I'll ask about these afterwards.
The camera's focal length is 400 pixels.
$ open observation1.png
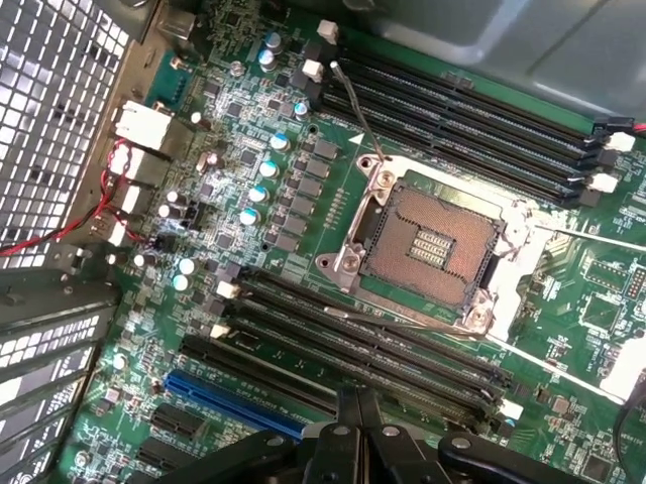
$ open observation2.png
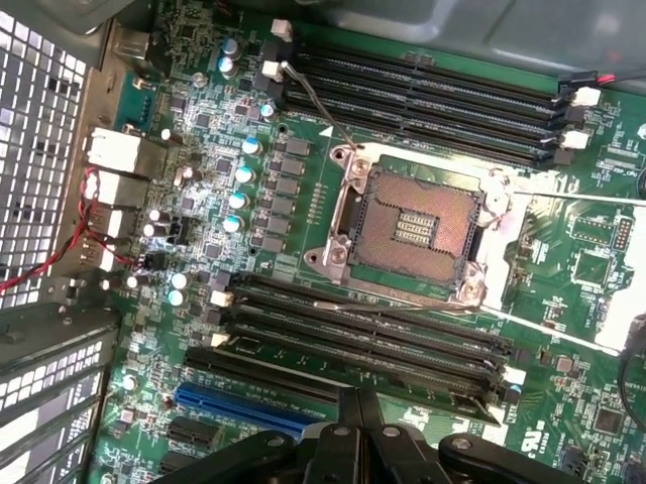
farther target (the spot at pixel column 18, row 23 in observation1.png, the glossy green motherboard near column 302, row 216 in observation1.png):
The glossy green motherboard near column 302, row 216 in observation1.png.
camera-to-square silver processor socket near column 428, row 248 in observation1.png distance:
20.5 cm.
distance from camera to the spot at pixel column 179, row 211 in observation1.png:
21.2 cm.
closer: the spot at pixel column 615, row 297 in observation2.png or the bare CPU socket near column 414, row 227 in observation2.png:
The spot at pixel column 615, row 297 in observation2.png.
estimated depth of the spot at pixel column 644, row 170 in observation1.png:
19.8 cm.
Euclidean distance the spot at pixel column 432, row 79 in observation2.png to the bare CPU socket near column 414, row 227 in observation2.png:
7.6 cm.
